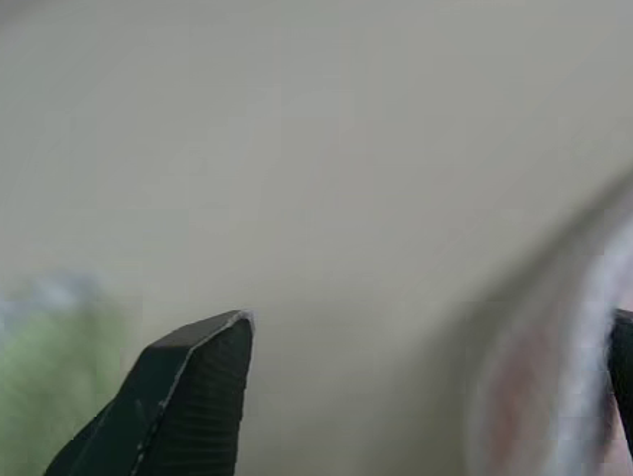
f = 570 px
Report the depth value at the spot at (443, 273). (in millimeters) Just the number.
152

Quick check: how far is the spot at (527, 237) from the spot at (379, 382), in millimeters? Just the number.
57

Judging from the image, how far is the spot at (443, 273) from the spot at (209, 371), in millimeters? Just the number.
87

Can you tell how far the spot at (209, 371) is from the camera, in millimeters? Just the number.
81

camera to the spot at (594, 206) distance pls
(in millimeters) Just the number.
148

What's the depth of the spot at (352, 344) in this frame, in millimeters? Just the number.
145

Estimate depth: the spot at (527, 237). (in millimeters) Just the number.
150

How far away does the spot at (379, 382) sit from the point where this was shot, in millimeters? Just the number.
134

